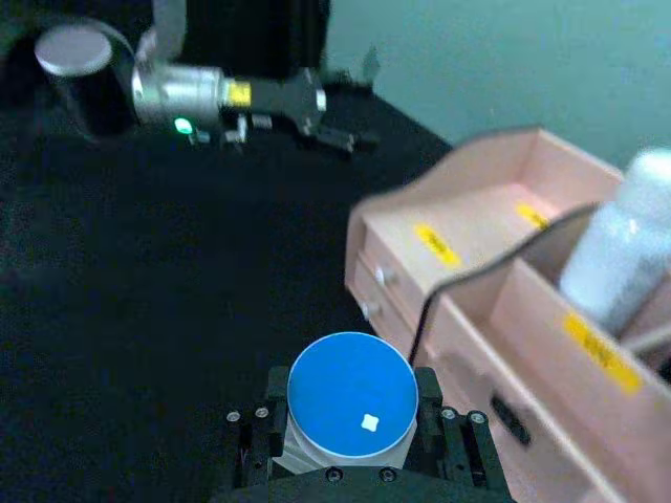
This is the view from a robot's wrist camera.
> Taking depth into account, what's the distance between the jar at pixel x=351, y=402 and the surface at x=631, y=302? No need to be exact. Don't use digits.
Seven inches.
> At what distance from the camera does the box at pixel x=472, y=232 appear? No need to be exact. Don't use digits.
Thirteen inches.
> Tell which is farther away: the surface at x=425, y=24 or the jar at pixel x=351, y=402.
The surface at x=425, y=24.
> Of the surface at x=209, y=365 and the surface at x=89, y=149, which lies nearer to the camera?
The surface at x=209, y=365.
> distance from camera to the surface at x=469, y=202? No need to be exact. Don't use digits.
Fifteen inches.
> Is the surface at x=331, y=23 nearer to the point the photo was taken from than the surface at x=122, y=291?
No.
